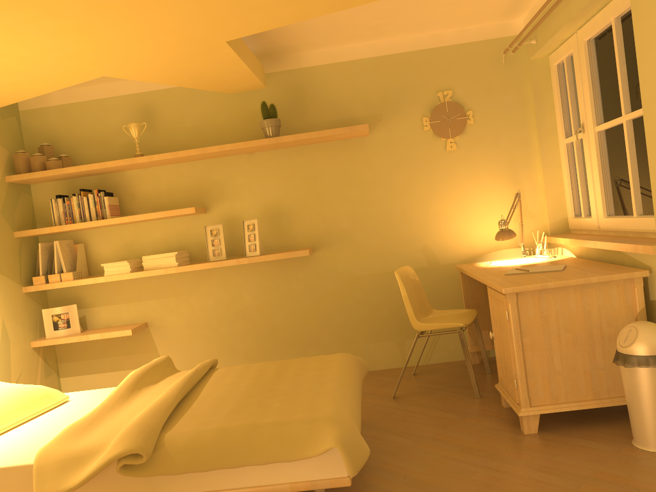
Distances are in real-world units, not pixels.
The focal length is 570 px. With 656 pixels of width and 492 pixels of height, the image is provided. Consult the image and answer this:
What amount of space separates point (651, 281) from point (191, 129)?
317cm

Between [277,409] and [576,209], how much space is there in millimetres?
2704

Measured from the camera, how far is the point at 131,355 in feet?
14.3

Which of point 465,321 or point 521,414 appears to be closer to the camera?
point 521,414

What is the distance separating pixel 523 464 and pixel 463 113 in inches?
99.9

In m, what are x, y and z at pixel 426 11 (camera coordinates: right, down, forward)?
(0.64, -1.51, 3.65)

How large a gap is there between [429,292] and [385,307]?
1.13 feet

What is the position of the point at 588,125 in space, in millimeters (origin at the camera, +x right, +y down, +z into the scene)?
(1598, -737, 3485)

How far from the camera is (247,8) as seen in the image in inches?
102

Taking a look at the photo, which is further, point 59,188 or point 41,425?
point 59,188

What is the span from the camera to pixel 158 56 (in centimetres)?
307

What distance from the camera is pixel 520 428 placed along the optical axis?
9.23 ft

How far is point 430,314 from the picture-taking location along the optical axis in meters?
3.84

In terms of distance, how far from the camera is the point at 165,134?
4.27 m

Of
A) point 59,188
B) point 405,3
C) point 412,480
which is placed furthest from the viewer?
point 59,188

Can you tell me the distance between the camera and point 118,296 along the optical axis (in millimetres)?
4349

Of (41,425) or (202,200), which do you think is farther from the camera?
(202,200)

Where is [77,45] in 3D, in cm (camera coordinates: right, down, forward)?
(-121, -98, 276)

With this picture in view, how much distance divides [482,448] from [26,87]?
3.17 m

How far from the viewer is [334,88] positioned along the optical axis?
418 cm

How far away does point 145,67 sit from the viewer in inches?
127

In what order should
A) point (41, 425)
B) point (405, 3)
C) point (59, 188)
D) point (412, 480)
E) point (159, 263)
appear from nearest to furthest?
point (412, 480), point (41, 425), point (405, 3), point (159, 263), point (59, 188)

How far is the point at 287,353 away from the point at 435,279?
1.24m
